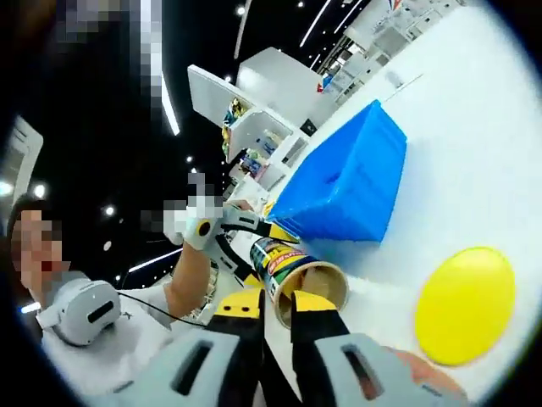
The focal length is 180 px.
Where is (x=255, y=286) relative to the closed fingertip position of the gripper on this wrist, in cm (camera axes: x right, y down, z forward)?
(-4.9, 7.0, 12.4)

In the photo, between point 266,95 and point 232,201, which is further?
point 266,95

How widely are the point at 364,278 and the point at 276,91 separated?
3196mm

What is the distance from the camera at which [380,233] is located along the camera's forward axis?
0.148m

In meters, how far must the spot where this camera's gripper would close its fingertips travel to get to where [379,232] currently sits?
0.090

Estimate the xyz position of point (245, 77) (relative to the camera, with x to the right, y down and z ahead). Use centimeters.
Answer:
(-63.5, -232.2, 263.0)

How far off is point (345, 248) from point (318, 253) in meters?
0.059

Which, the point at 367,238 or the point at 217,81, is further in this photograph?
the point at 217,81

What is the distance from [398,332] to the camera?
0.075m

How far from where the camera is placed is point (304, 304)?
0.083 meters

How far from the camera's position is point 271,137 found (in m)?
1.338

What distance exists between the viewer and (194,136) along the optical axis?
3469 mm

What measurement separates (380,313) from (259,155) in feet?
4.194

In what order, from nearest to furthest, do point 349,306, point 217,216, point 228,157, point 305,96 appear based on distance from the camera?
point 349,306
point 217,216
point 228,157
point 305,96

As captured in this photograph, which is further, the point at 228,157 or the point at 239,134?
the point at 228,157

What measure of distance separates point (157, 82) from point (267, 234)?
2.245 metres

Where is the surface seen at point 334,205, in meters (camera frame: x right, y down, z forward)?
(0.043, 0.001, 0.137)

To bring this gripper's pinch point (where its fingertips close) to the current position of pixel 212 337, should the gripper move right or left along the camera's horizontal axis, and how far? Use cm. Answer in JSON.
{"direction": "left", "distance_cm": 3.7}

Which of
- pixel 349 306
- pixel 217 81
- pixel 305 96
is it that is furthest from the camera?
pixel 305 96

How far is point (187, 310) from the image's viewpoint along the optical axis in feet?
1.196

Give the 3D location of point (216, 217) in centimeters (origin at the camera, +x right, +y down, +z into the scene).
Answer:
(-9.6, 2.0, 25.7)

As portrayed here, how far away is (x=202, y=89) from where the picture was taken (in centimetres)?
132.0

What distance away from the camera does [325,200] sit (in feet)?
0.464

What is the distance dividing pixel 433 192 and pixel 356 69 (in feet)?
8.516

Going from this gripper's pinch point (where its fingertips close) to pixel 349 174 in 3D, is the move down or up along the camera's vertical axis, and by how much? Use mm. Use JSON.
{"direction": "up", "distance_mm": 80}

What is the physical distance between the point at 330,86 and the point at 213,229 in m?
2.780

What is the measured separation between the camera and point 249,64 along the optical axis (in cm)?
245.5
